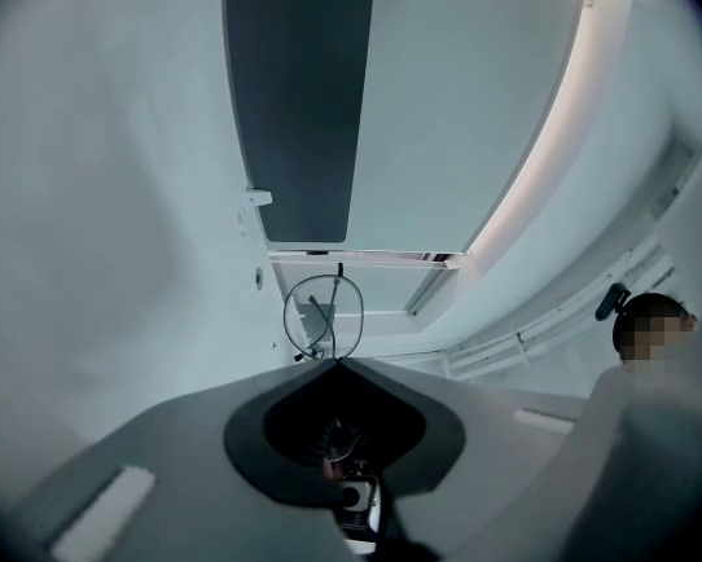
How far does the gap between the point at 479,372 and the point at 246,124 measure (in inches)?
99.25

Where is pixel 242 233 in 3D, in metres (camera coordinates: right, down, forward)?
(-0.241, -0.104, 0.393)

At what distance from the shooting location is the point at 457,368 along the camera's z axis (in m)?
2.168

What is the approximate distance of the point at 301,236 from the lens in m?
0.527

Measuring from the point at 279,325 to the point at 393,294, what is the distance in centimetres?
82.3

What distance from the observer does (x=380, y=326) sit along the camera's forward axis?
62.42 inches

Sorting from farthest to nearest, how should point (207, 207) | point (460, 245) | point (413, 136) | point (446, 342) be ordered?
point (446, 342) > point (460, 245) > point (413, 136) > point (207, 207)

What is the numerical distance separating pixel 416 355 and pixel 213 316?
255.2cm

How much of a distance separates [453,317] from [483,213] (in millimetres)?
835

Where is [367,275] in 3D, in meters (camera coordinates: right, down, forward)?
(0.092, -0.033, 1.114)

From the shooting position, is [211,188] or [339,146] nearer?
[211,188]

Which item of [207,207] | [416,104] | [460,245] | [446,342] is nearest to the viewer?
[207,207]

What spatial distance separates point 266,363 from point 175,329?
44.5 centimetres

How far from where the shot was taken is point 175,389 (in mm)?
180

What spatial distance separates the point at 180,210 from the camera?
18.9 cm

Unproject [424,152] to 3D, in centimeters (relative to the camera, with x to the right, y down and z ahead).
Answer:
(23.1, -39.5, 51.7)

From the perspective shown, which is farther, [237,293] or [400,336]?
[400,336]

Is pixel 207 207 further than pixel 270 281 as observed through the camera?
No

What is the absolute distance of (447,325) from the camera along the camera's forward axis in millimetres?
1466

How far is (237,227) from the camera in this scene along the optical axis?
14.35 inches

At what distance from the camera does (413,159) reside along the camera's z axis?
539 mm

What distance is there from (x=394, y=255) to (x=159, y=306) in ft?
3.534

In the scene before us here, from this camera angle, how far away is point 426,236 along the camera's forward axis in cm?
82.8
